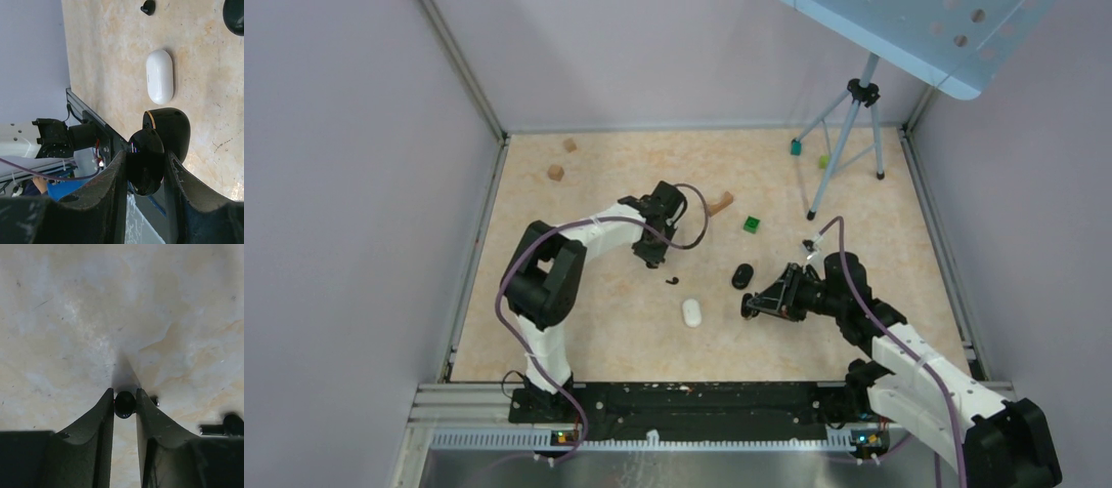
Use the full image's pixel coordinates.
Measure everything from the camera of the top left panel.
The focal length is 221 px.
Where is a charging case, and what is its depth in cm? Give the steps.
Location: (172, 130)
Opposite edges: (152, 109), (188, 144)
Apparent span = √((188 - 152)² + (144 - 109)²) = 50 px
Physical span ≈ 3.3 cm
Distance from the camera = focal length · physical span / apparent span = 221 · 3.3 / 50 = 14.6 cm
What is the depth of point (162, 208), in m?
0.354
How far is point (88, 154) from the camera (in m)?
0.692
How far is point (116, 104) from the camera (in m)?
0.440
